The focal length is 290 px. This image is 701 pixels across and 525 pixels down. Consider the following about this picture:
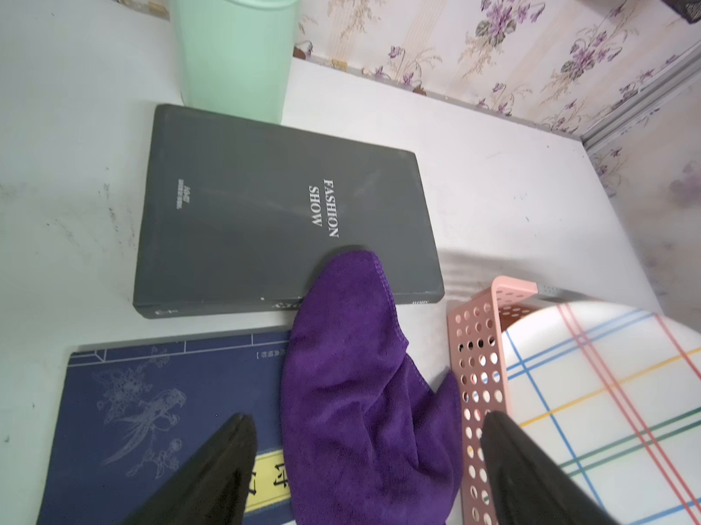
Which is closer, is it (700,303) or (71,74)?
(71,74)

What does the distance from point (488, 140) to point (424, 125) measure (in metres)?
0.14

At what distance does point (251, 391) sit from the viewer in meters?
0.25

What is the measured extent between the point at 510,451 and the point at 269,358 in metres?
0.22

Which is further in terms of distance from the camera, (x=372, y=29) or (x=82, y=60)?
(x=372, y=29)

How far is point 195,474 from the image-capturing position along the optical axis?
0.226ft

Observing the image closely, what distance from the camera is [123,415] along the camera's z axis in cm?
21.6

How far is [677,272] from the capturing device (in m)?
0.57

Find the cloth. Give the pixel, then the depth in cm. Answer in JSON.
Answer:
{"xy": [352, 363], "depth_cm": 27.6}

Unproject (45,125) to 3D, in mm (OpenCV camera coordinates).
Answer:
(-263, -112, 274)

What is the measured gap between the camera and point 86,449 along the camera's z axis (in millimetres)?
204

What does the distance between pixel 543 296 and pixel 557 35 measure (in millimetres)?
469

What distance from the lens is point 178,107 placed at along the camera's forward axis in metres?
0.27

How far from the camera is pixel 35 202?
0.823 ft

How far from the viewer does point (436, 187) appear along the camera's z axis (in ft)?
1.38

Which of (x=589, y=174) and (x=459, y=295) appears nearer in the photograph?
(x=459, y=295)

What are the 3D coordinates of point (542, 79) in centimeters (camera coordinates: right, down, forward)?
(38.1, -33.9, 55.3)

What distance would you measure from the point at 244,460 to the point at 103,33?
1.413 ft
